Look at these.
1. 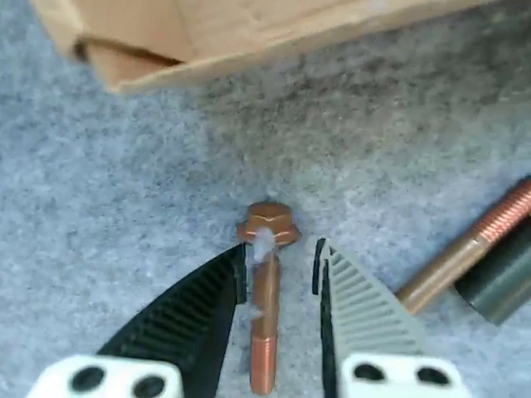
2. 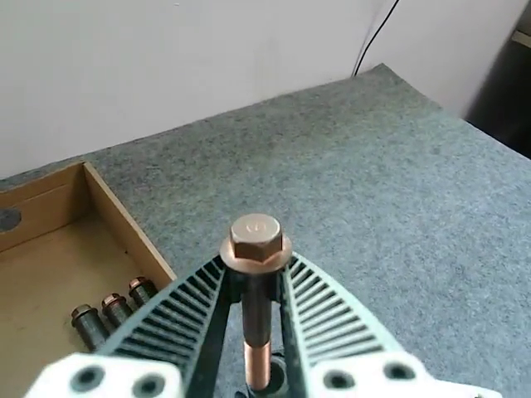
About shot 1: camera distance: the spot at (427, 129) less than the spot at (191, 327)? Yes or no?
no
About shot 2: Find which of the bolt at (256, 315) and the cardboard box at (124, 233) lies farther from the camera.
cardboard box
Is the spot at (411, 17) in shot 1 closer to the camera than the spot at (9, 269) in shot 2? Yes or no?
yes
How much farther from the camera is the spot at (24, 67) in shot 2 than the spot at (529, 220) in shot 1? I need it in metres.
0.216
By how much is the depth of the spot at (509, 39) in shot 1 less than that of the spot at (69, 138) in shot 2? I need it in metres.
0.294
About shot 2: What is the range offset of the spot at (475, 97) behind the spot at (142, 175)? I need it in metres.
0.563
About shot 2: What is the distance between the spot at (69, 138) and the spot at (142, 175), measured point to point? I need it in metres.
0.085
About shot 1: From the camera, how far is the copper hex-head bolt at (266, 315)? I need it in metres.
0.127
